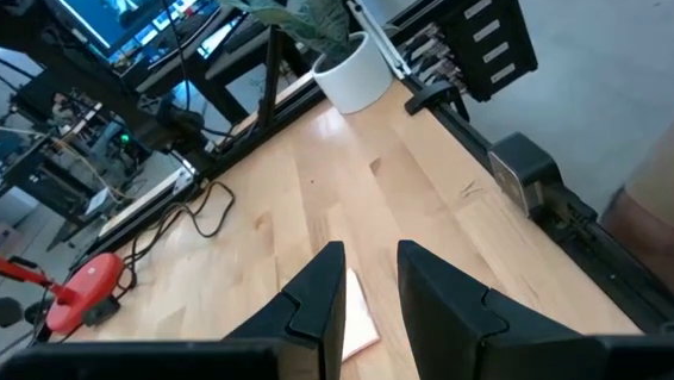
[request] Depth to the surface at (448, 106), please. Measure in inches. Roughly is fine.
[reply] 17 inches
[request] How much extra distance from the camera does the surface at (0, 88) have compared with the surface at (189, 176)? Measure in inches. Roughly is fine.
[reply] 146 inches
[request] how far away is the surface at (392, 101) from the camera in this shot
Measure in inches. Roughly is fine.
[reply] 20 inches
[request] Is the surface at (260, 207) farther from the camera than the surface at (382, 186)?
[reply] yes
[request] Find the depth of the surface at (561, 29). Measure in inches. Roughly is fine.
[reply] 72 inches
